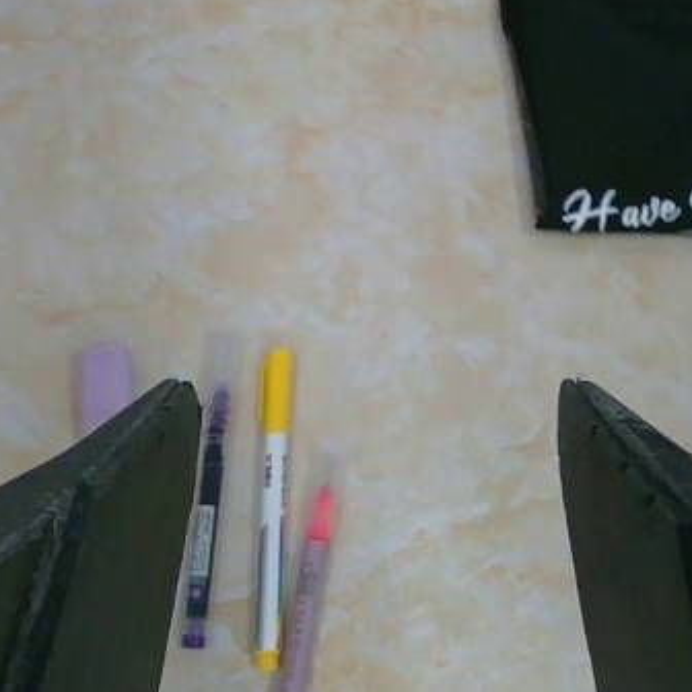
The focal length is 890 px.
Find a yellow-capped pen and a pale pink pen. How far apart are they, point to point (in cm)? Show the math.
Yellow-capped pen: pixel (281, 361), depth ≈ 42.0 cm
Pale pink pen: pixel (322, 524), depth ≈ 38.9 cm
Difference across the image ≈ 7.2 cm
Depth difference = 42.0 - 38.9 = 3.1 cm
Distance = sqrt(difference across the image^2 + depth difference^2) = sqrt(7.2^2 + 3.1^2) = 7.8 cm
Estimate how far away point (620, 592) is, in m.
0.110
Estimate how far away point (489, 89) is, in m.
0.522
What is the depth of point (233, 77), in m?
0.504
